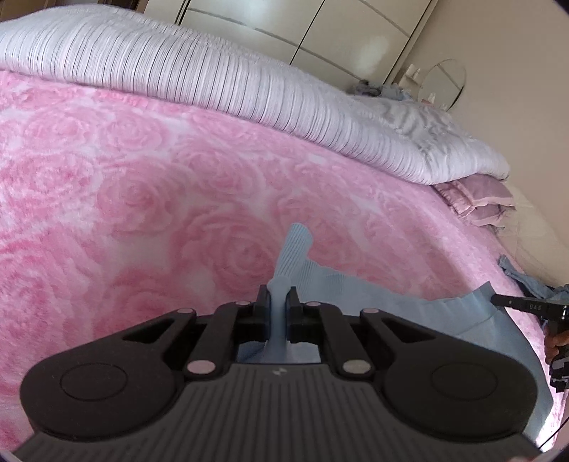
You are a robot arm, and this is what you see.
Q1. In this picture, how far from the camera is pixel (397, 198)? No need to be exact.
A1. about 53 centimeters

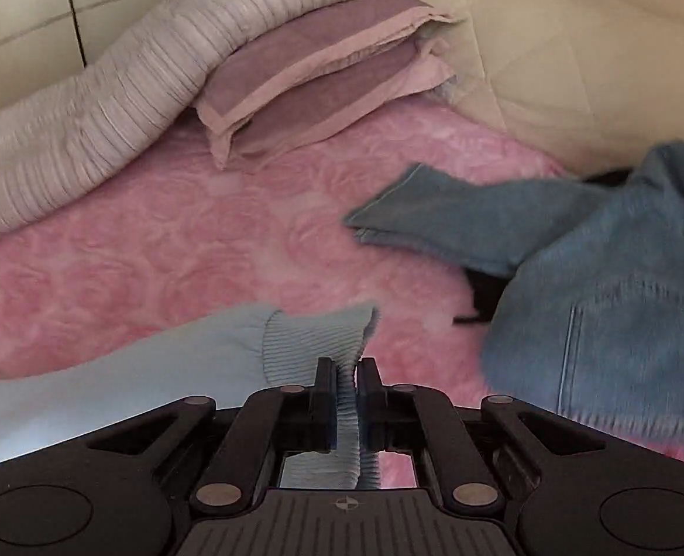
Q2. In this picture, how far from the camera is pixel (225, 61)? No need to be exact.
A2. about 56 centimeters

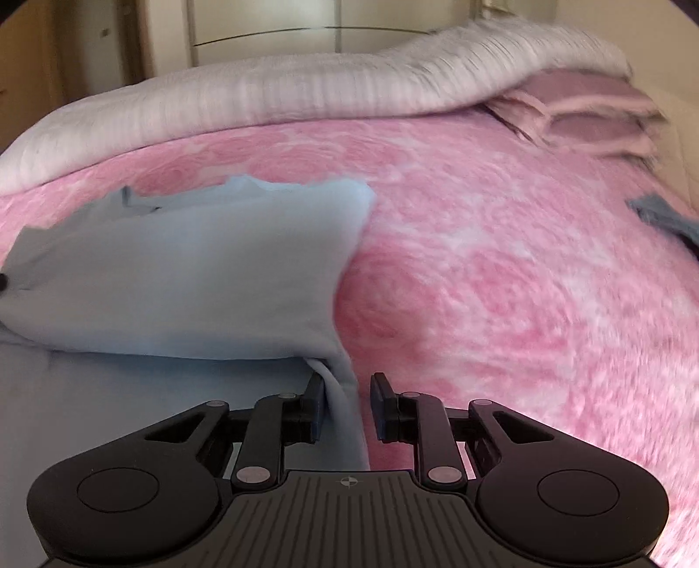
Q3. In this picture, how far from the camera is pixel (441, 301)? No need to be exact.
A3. about 21 centimeters

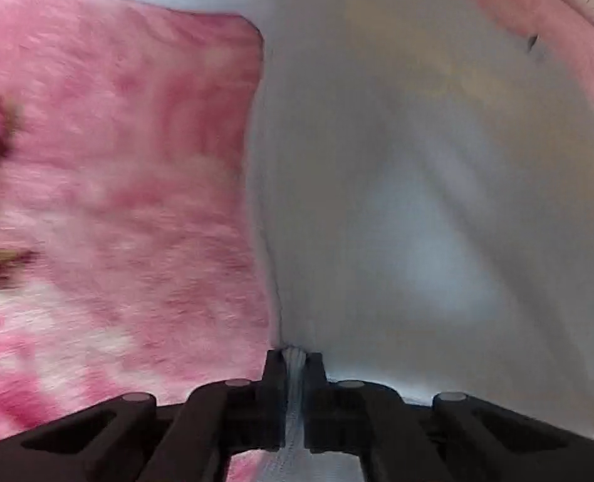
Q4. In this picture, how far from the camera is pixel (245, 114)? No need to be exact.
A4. about 24 centimeters

